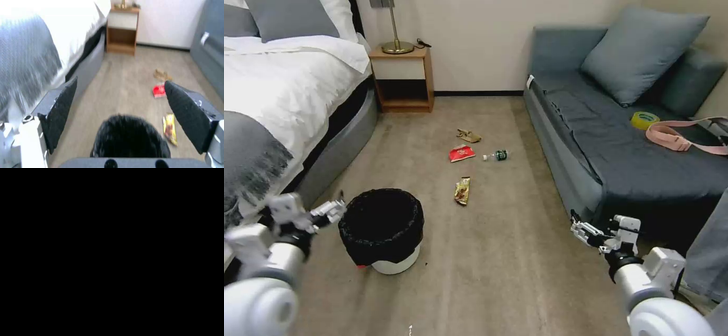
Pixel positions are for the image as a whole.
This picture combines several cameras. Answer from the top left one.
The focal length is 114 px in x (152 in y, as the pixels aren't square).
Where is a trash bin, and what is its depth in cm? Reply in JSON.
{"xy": [129, 137], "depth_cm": 50.8}
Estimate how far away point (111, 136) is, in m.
0.471
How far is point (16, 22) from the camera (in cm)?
36.5
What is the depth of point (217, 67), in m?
1.078
